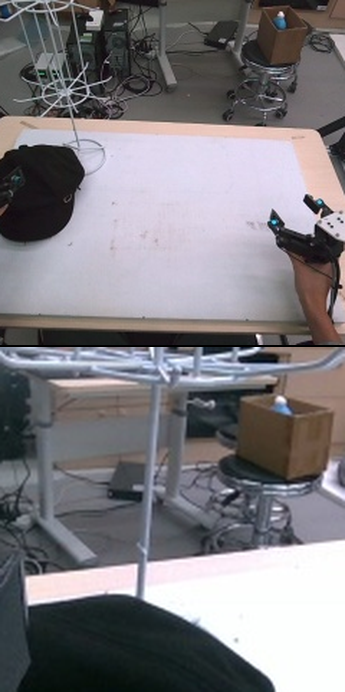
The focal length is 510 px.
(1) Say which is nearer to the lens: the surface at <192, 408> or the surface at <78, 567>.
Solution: The surface at <78, 567>.
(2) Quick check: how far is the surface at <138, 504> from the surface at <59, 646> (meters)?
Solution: 2.16 m.
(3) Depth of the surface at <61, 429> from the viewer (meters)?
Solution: 1.86 m.
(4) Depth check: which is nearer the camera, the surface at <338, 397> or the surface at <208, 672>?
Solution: The surface at <208, 672>.
